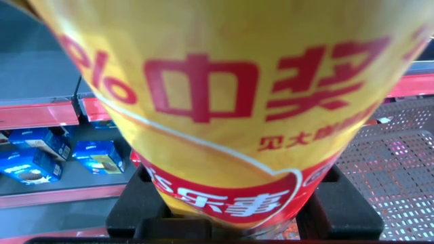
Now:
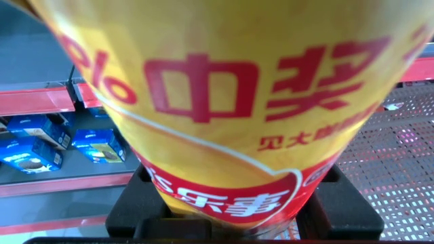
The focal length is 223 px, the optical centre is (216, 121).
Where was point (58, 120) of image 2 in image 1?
[59, 131]
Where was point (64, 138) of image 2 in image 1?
[64, 149]
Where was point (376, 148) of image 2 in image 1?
[368, 160]
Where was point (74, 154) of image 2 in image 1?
[74, 165]
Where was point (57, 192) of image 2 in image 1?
[56, 203]
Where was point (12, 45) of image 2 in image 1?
[21, 61]
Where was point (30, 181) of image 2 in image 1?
[29, 193]
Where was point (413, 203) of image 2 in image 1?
[405, 214]
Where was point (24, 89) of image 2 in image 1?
[31, 104]
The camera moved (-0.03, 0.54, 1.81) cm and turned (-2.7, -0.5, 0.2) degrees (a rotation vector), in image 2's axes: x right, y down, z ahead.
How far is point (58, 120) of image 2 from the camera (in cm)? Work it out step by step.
Same point in image 1: (59, 131)
Lens distortion: small
Without the rotation = (59, 131) rotated by (2.7, 0.5, -0.2) degrees = (62, 121)
Shift in x = 62 − 58 = 4 px, too small to triangulate
Depth by eye ≈ 68.4 cm
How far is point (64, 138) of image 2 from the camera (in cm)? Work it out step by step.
Same point in image 1: (64, 149)
Lens distortion: small
Without the rotation = (64, 149) rotated by (2.7, 0.5, -0.2) degrees = (68, 139)
Shift in x = 68 − 64 = 4 px, too small to triangulate
Depth by eye ≈ 70.6 cm
